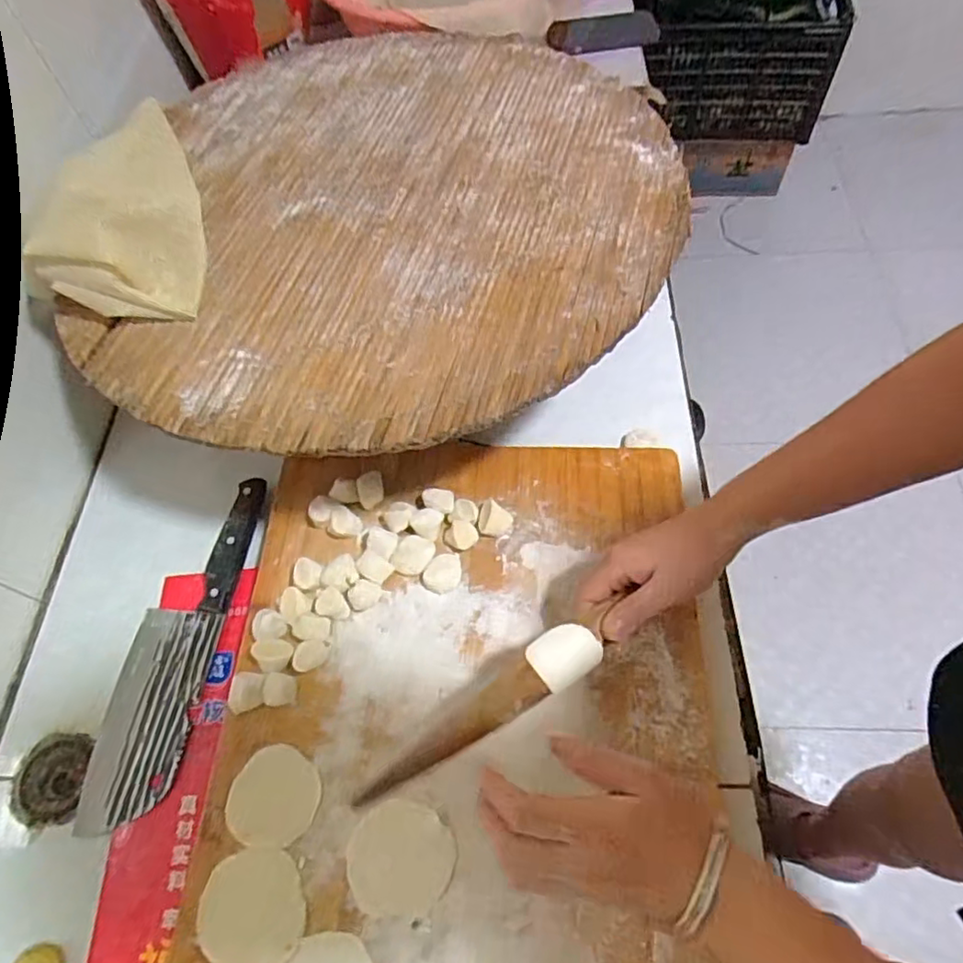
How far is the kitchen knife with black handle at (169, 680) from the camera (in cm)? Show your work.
Opposite edges: (244, 480), (128, 824)
Real size ≈ 31.0 cm
Size in the image = √((244 − 128)² + (824 − 480)²) = 363 px
Focal length ≈ 620 px
Depth = focal length × real size ÷ size in the image = 620 × 31.0 ÷ 363 = 52.9 cm
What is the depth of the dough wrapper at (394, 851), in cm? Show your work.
Opposite edges: (401, 798), (401, 918)
Real size ≈ 8.4 cm
Size in the image = 918 − 798 = 120 px
Depth = focal length × real size ÷ size in the image = 620 × 8.4 ÷ 120 = 43.4 cm
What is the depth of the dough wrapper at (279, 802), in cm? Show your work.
Opposite edges: (279, 744), (279, 848)
Real size ≈ 7.6 cm
Size in the image = 848 − 744 = 104 px
Depth = focal length × real size ÷ size in the image = 620 × 7.6 ÷ 104 = 45.3 cm
